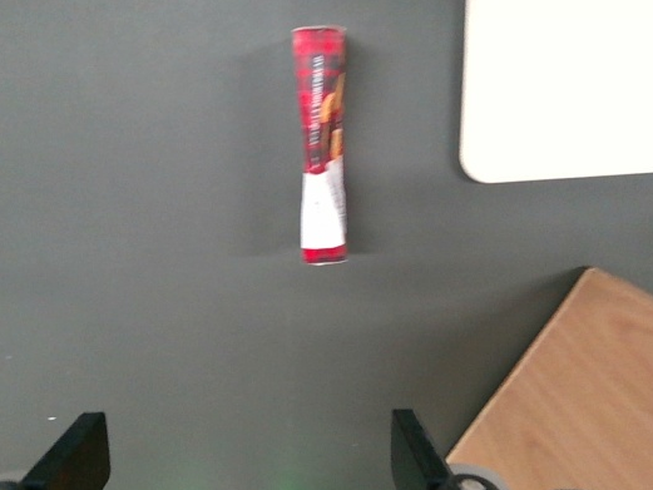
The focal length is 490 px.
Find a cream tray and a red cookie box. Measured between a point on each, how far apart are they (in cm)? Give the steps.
Cream tray: at (579, 65), depth ≈ 48.3 cm
Red cookie box: at (323, 143), depth ≈ 43.9 cm
Offset in the image plane ≈ 27.5 cm
Depth offset = 48.3 - 43.9 = 4.4 cm
Straight-line distance = sqrt(offset in the image plane^2 + depth offset^2) = sqrt(27.5^2 + 4.4^2) = 27.8 cm
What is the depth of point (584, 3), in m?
0.464
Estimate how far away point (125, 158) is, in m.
0.546
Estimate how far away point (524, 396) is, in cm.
56.7
